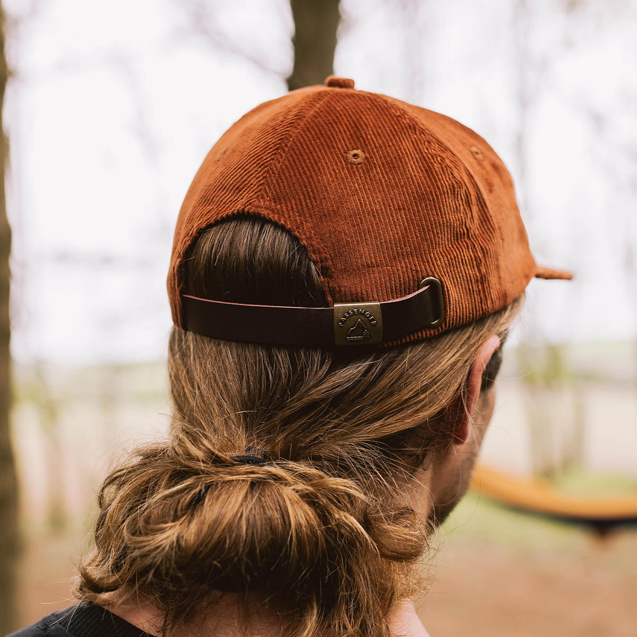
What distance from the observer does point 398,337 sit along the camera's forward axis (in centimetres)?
96

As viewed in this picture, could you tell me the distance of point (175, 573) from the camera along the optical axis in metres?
0.80

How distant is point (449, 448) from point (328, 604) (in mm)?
374

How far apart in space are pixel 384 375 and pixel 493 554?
5071 mm

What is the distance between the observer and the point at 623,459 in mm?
6629

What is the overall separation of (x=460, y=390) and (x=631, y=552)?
5264mm

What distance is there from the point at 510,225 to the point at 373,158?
0.33 metres

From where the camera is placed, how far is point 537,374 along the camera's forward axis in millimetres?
6664

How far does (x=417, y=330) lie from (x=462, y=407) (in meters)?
0.19

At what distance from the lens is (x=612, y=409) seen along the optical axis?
270 inches

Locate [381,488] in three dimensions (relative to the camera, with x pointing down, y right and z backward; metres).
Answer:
(0.29, 0.11, -0.97)

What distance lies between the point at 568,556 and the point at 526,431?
1810mm

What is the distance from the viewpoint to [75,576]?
3.30ft

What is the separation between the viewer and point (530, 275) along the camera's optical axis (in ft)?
3.97

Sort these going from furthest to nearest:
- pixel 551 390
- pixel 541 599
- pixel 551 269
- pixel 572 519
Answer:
1. pixel 551 390
2. pixel 572 519
3. pixel 541 599
4. pixel 551 269

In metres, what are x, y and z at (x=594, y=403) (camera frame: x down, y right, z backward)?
(1.00, 3.26, -6.81)

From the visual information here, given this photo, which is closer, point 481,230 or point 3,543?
point 481,230

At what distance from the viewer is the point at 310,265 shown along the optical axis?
3.04ft

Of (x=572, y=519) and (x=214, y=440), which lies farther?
(x=572, y=519)

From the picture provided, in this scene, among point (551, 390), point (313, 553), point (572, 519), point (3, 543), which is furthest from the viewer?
point (551, 390)

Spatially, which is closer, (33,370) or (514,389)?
(33,370)

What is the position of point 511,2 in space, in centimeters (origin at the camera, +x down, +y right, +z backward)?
(-326, 199, -593)

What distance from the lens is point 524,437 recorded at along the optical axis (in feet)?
22.7
